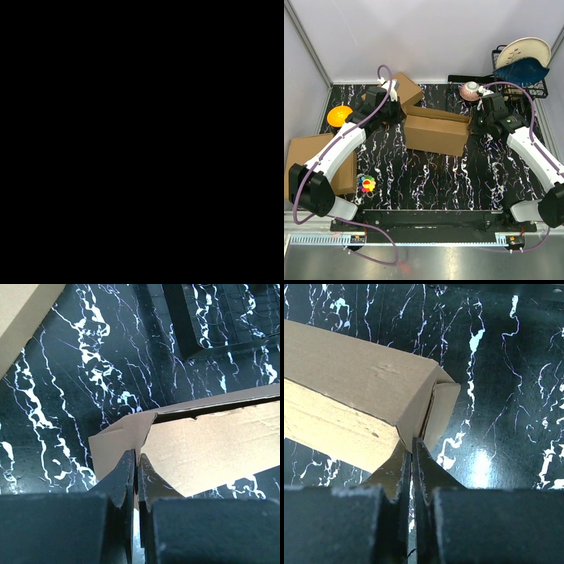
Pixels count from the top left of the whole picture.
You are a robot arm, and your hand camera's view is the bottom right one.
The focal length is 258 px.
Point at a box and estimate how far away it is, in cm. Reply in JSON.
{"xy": [319, 379], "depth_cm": 14.0}
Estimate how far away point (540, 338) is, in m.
0.285
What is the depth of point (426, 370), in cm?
14.2
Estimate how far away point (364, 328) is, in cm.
34.5
